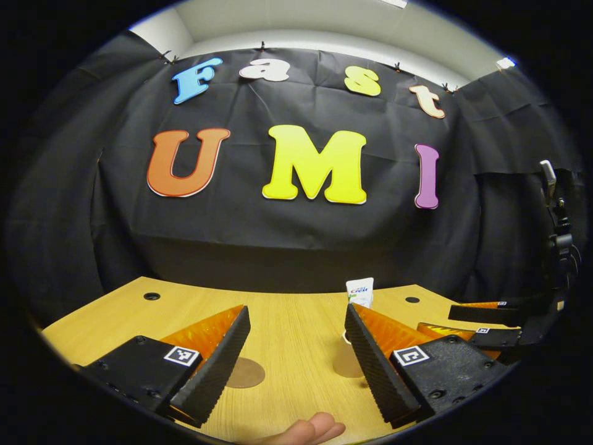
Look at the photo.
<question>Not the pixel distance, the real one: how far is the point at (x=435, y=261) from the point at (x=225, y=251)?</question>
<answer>about 79.5 centimetres</answer>
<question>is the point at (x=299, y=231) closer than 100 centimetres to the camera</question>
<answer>yep</answer>
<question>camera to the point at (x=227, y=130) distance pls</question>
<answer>about 58.3 centimetres</answer>
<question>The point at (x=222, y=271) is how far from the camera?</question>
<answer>about 56.9 centimetres</answer>
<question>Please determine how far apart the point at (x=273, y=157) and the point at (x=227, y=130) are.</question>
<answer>about 20.8 centimetres</answer>
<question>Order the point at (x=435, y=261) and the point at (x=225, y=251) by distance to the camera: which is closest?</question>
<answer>the point at (x=225, y=251)</answer>
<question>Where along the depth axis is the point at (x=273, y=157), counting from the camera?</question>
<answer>about 60.5 centimetres</answer>
